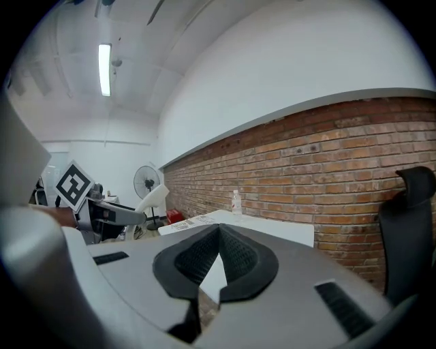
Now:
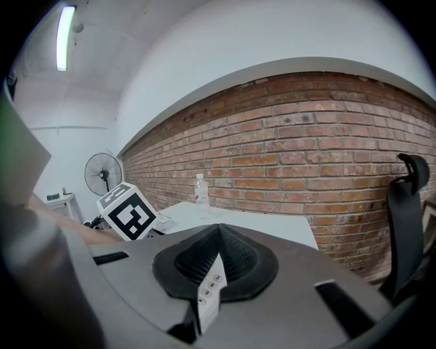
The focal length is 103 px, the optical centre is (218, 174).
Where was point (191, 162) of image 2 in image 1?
[227, 180]
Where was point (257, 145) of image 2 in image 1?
[277, 170]
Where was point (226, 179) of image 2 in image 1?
[254, 194]
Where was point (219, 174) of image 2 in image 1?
[249, 190]
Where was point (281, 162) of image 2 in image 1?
[294, 183]
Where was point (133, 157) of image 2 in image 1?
[175, 171]
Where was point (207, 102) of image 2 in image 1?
[239, 135]
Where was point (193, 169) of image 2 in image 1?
[229, 185]
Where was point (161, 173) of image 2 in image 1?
[202, 186]
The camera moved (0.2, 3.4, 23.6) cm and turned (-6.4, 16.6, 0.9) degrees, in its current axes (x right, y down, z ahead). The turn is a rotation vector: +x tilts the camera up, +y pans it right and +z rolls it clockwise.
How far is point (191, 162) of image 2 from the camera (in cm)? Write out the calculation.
Match in image 1: (227, 180)
Lens distortion: small
Corrected for the turn = (227, 180) rotated by (6.4, -16.6, -0.9) degrees = (197, 168)
Parallax in x = 197 - 191 = 6 px, too small to triangulate
Estimated depth ≈ 70.8 cm
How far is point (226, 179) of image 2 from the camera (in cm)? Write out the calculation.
Match in image 1: (254, 194)
Lens distortion: small
Corrected for the turn = (254, 194) rotated by (6.4, -16.6, -0.9) degrees = (223, 181)
Parallax in x = 223 - 226 = -3 px, too small to triangulate
Estimated depth ≈ 58.2 cm
